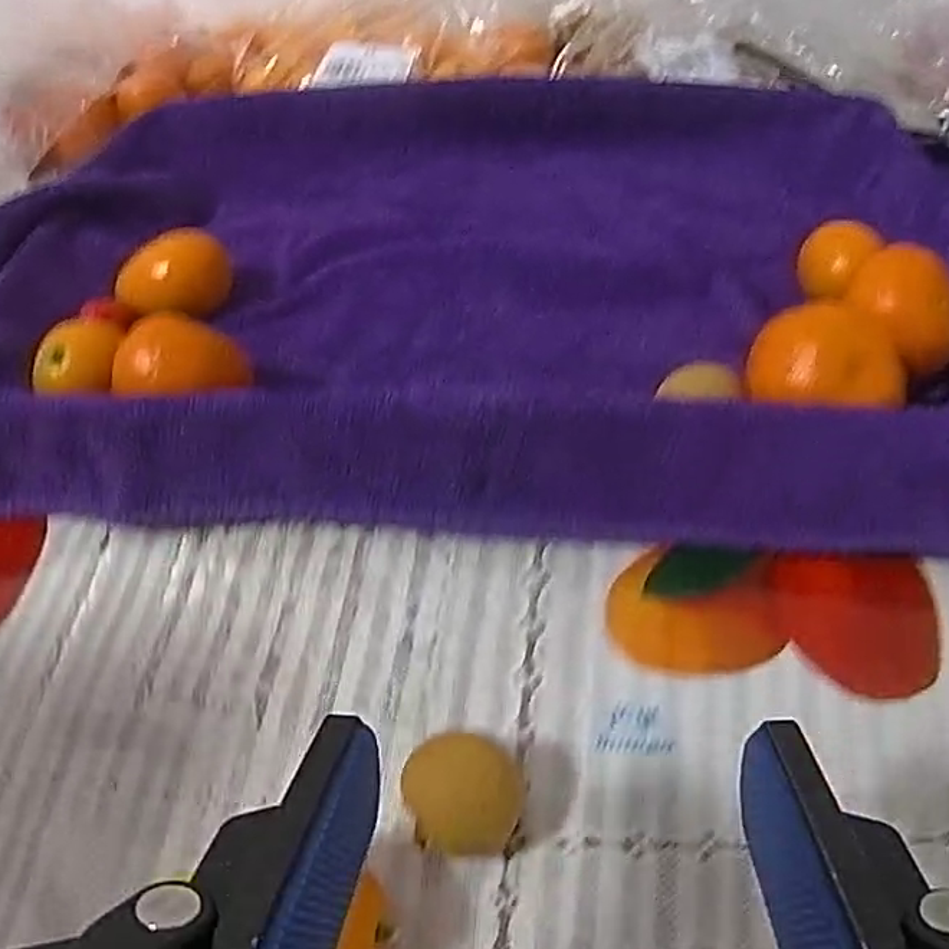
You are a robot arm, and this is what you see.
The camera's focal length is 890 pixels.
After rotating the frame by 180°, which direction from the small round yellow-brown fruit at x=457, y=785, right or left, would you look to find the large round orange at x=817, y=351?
left

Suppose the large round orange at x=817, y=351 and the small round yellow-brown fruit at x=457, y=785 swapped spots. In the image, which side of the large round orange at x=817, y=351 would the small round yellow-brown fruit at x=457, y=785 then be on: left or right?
right

